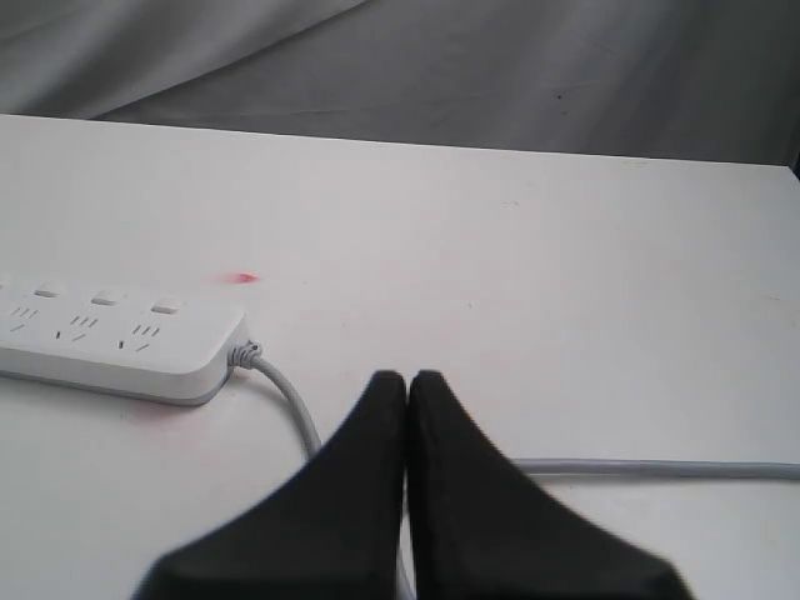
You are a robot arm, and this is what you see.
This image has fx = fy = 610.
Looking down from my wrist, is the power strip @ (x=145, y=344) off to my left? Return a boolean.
true
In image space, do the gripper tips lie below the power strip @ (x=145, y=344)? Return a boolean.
True.
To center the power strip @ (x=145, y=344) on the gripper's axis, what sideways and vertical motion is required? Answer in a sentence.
Aligning the claw with the power strip @ (x=145, y=344) in the tool frame takes 0.143 m to the left and 0.087 m down.
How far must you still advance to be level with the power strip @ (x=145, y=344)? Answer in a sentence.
Along the gripper's pointing direction, the power strip @ (x=145, y=344) lies ahead of the fingertips by 0.217 m.
